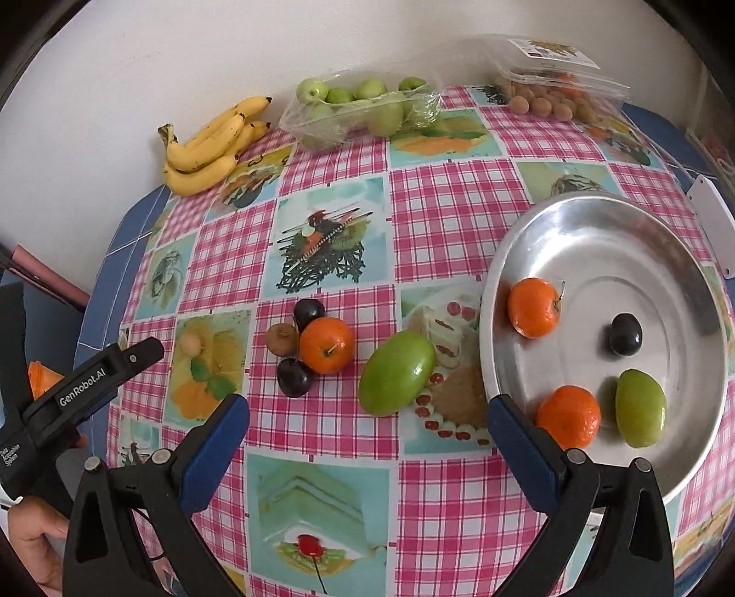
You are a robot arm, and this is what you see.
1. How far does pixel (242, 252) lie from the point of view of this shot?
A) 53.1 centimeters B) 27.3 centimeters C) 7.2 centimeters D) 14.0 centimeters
B
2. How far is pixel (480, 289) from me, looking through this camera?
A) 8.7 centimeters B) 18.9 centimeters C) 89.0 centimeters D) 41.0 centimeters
B
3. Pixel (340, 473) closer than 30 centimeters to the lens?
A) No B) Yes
B
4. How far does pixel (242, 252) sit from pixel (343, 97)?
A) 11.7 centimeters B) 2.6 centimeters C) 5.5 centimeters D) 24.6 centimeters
D
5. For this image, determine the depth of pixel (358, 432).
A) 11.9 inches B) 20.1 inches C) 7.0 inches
C
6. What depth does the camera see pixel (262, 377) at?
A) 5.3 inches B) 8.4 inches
B
